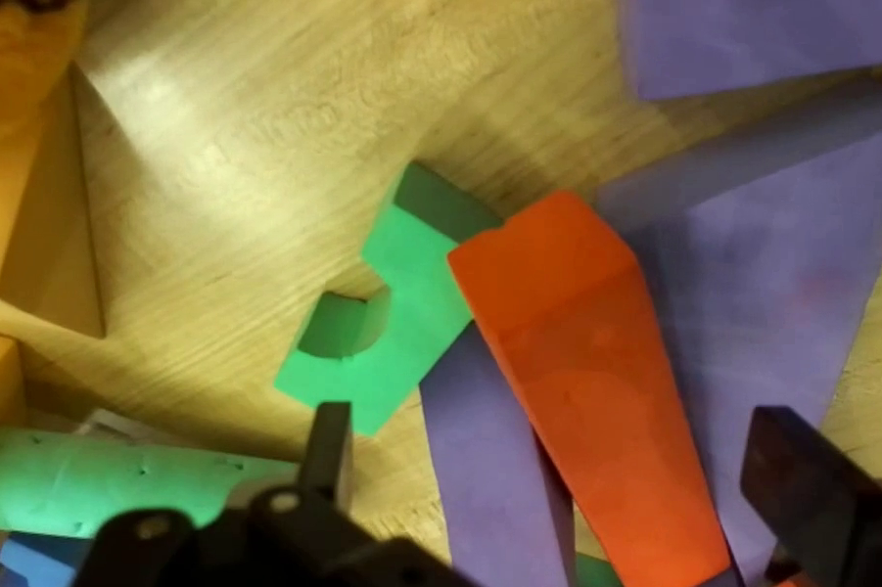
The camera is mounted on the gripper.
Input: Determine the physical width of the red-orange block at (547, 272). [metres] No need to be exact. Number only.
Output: 0.04
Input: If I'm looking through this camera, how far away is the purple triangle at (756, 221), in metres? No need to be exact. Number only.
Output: 0.17
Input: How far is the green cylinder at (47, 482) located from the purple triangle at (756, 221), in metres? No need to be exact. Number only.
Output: 0.24
